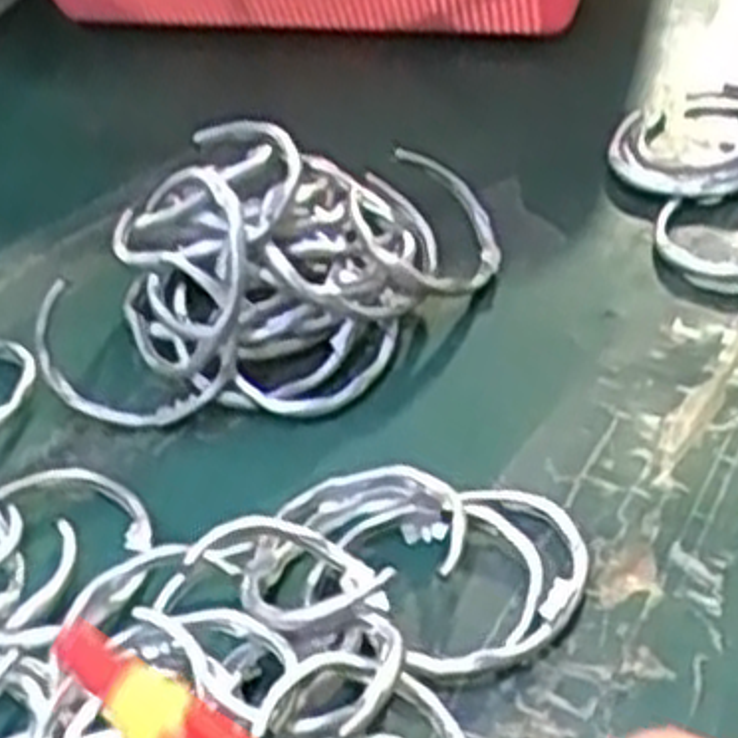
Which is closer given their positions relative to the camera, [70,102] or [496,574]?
[496,574]

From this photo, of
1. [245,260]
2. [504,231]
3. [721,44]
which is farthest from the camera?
[721,44]

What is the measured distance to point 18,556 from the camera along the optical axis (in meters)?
0.411

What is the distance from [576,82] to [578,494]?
8.11 inches

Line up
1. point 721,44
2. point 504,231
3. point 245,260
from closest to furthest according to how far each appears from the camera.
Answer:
point 245,260 < point 504,231 < point 721,44

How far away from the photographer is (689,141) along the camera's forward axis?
0.503 meters

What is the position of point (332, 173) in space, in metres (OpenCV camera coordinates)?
(-0.013, -0.069, 0.477)

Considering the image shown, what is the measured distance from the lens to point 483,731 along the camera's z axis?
0.351 meters

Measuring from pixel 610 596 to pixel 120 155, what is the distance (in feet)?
0.914

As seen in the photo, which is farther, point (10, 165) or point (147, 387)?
point (10, 165)

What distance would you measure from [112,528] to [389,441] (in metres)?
0.090

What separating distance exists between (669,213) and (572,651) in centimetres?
18.2

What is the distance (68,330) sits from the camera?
0.481 meters

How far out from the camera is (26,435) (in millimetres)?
447

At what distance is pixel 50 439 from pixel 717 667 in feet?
0.728

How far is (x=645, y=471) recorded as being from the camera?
401mm

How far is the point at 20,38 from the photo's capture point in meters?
0.633

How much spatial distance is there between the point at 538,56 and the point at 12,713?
336 millimetres

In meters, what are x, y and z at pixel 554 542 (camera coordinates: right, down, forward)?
(0.052, 0.049, 0.384)

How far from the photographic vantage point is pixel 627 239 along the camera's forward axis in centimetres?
47.3

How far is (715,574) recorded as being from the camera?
37.4 centimetres

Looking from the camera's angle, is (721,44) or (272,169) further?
(721,44)

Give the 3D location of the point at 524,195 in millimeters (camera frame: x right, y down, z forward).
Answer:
(57, -63, 496)
